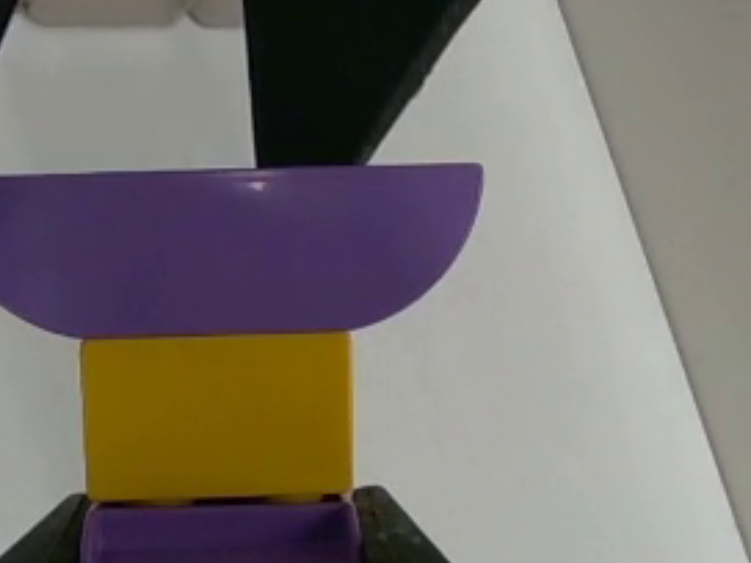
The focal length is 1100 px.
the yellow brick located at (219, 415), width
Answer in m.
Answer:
0.019 meters
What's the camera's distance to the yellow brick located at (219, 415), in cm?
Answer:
13.1 centimeters
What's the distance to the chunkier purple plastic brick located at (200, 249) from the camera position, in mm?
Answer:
128 millimeters
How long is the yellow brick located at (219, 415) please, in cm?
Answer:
3.2 centimeters
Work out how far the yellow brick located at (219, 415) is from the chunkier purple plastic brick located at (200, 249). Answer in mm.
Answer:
20 millimeters
